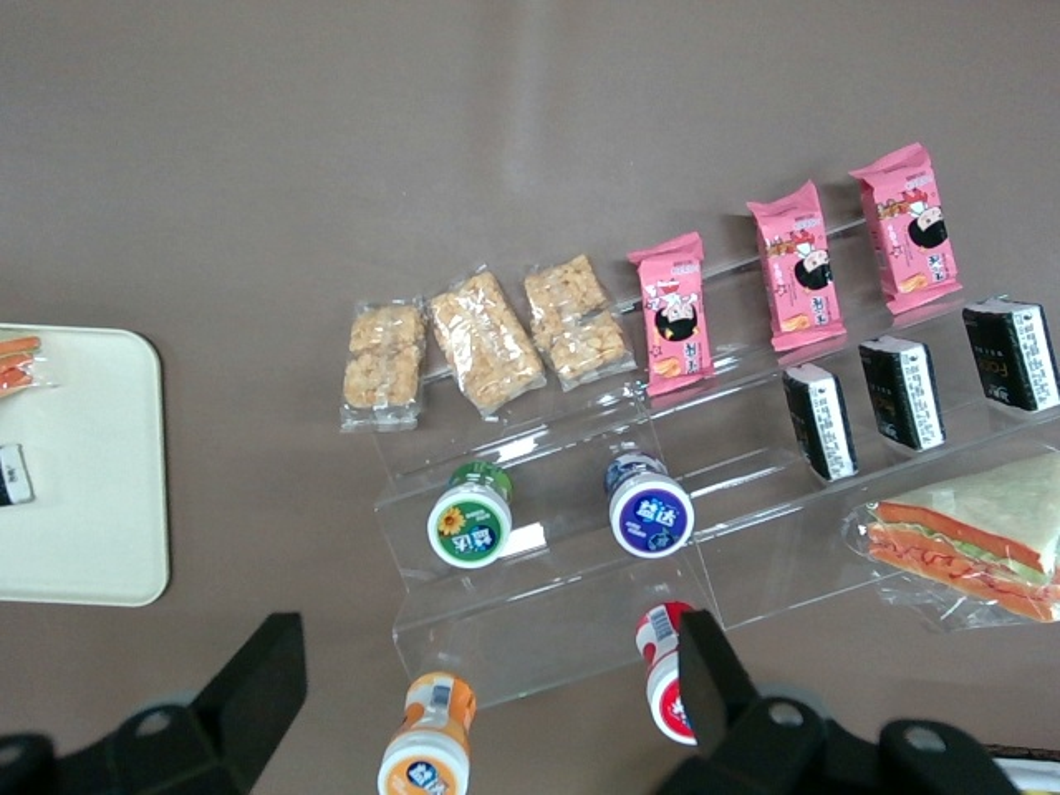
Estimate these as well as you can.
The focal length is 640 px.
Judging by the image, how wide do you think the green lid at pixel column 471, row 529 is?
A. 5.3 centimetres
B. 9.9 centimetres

A. 5.3 centimetres

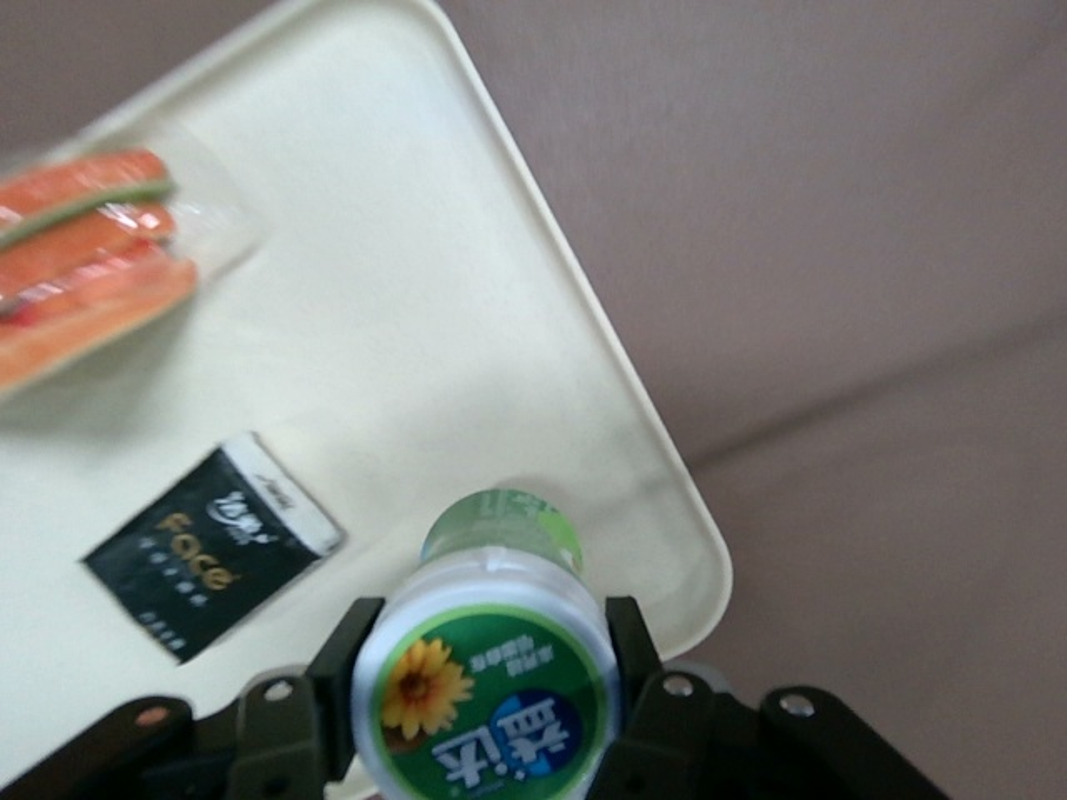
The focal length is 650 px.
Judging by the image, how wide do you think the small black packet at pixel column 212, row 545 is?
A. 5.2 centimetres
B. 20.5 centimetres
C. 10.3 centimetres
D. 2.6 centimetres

A. 5.2 centimetres

